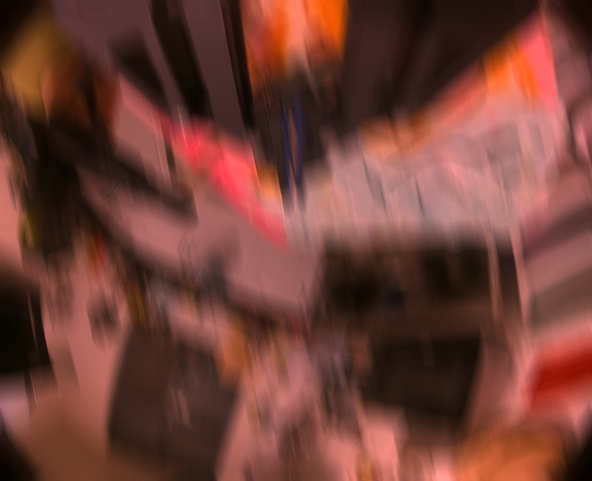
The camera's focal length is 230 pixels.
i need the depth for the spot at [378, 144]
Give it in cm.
Approximately 35.6 centimeters.

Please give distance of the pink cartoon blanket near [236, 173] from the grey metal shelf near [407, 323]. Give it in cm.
65.8 centimeters

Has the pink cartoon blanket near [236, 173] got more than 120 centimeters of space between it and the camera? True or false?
false

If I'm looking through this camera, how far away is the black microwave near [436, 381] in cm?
The black microwave near [436, 381] sits about 43.8 centimeters away.

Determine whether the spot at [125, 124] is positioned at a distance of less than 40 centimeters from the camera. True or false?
false

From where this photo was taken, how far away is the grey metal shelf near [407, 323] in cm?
The grey metal shelf near [407, 323] sits about 62.9 centimeters away.

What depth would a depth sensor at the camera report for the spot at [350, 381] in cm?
Close to 81.8 centimeters.

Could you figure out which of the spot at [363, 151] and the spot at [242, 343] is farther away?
The spot at [242, 343], it's more distant.

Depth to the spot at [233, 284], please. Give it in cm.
Roughly 134.4 centimeters.

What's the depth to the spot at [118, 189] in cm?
15.9 centimeters.

